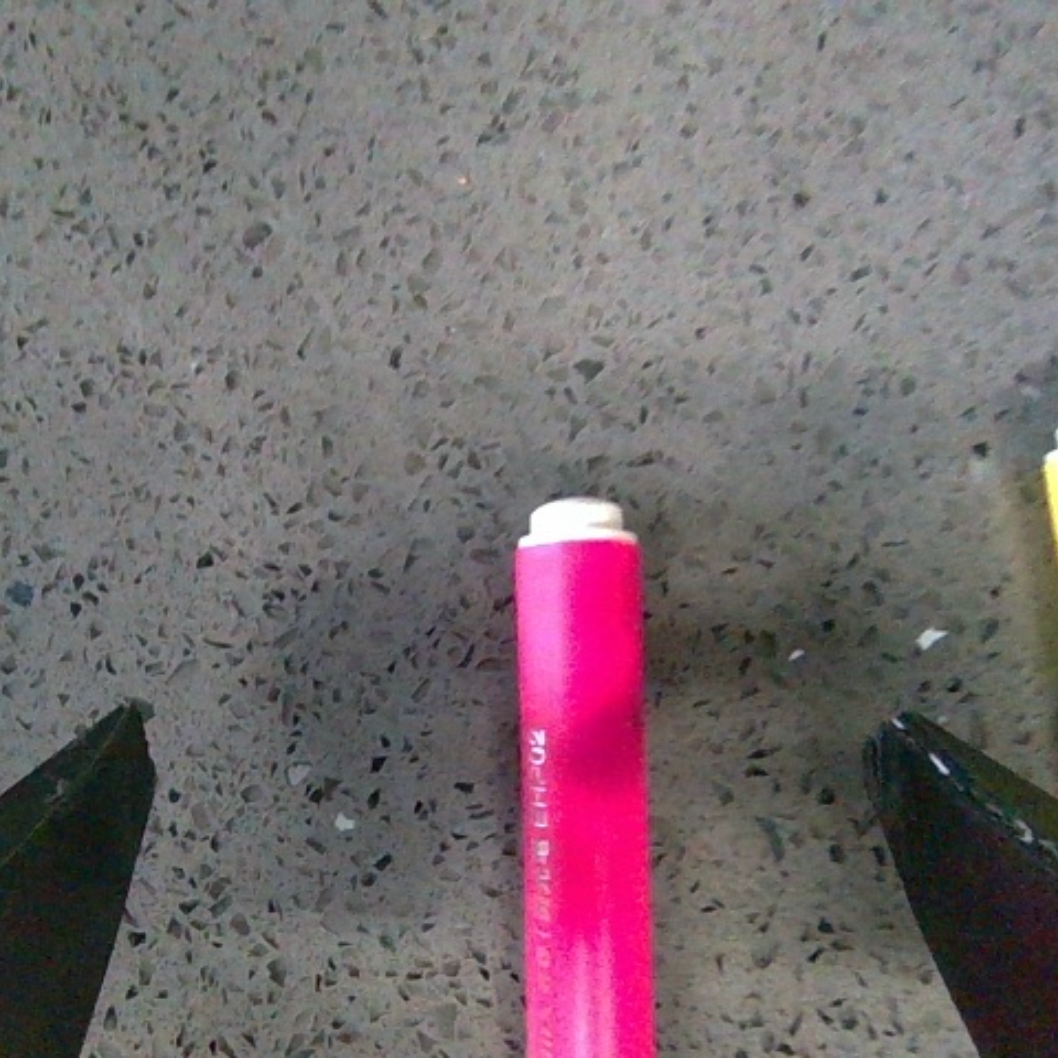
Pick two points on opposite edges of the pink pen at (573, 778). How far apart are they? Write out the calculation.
Real size ≈ 1.4 cm
Opposite edges: (523, 780), (644, 776)
Size in pixels = √((644 − 523)² + (780 − 776)²) = 121 px
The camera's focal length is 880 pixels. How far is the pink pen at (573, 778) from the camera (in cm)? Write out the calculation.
Depth = focal length × real size / size in pixels = 880 × 1.4 / 121 = 10.2 cm
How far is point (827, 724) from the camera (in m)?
0.11
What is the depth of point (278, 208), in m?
0.13
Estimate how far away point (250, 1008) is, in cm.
11.4
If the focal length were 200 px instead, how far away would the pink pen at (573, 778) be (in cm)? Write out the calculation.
Depth = focal length × real size / size in pixels = 200 × 1.4 / 121 = 2.3 cm
